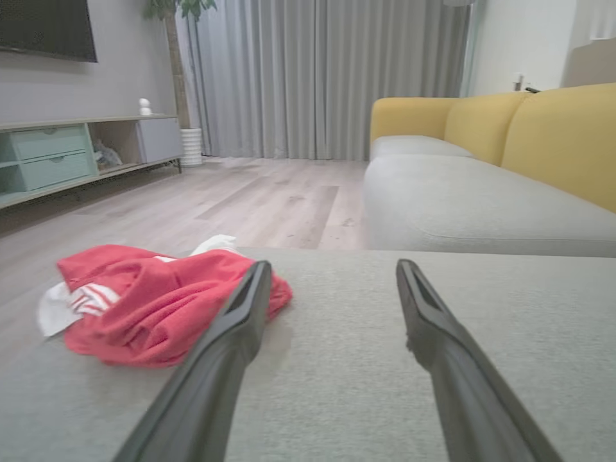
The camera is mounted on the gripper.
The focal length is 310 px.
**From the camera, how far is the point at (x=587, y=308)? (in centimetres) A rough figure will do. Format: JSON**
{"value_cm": 28}

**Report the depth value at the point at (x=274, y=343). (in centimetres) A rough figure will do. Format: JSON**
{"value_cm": 27}

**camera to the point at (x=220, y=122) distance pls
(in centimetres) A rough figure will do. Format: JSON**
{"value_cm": 377}

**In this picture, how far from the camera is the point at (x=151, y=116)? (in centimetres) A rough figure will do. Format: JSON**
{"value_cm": 249}

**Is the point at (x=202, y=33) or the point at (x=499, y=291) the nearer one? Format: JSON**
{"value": "point at (x=499, y=291)"}

